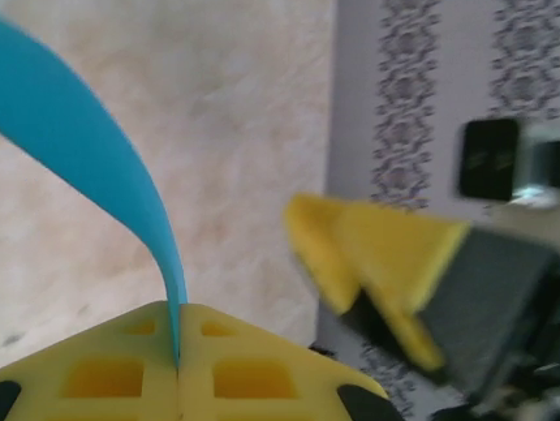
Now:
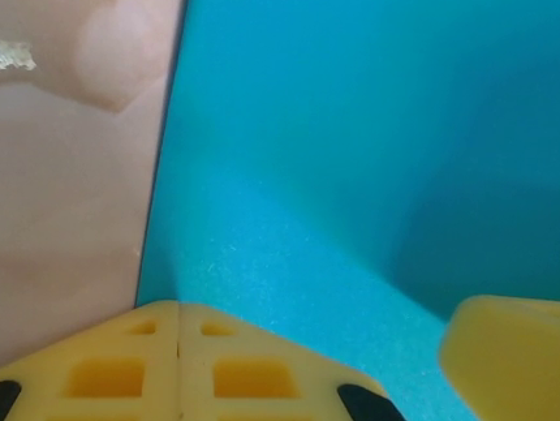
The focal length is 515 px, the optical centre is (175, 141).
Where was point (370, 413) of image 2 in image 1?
on the gripper
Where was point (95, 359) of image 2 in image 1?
moved
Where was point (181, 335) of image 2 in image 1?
moved
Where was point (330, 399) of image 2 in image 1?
on the gripper
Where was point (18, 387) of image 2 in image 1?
on the gripper
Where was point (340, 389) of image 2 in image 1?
on the gripper
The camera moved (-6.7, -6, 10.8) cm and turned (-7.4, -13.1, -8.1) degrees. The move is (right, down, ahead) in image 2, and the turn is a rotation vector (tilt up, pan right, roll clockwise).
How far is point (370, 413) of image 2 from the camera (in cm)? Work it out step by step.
Match in image 1: it moves with the camera, so can't triangulate
Depth ≈ 5.7 cm
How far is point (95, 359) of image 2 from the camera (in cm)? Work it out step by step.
Match in image 1: it moved, so can't triangulate
Depth ≈ 7.1 cm
